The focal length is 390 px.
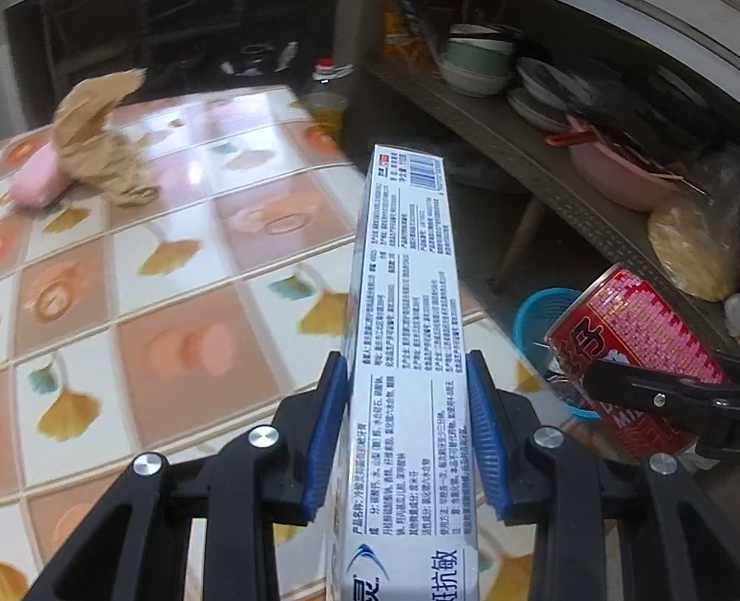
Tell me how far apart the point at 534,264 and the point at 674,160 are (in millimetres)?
498

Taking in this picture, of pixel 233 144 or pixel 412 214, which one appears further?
pixel 233 144

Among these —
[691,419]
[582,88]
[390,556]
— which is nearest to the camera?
[390,556]

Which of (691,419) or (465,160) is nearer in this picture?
(691,419)

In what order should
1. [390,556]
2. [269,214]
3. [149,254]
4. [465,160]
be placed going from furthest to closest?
[465,160] > [269,214] > [149,254] > [390,556]

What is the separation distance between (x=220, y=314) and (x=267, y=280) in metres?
0.041

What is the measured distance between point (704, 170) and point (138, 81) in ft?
2.545

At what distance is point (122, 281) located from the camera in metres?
0.246

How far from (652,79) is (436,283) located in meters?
0.849

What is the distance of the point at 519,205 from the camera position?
1110 mm

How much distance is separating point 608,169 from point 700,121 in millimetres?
329

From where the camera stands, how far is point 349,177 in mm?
342

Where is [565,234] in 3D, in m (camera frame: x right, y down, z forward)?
(0.576, -0.189, 1.047)

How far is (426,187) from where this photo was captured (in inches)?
6.28

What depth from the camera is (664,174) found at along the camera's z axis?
1.559 feet

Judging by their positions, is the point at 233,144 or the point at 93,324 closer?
the point at 93,324

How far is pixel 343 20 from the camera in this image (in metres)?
0.849

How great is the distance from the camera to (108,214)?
0.936 ft

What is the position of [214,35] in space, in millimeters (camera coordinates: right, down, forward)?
(-552, -883, 1039)

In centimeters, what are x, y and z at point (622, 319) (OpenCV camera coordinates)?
(10.8, 1.0, 14.4)

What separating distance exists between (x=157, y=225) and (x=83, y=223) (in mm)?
82

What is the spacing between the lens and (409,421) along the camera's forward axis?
0.097m

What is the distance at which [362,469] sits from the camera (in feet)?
0.289
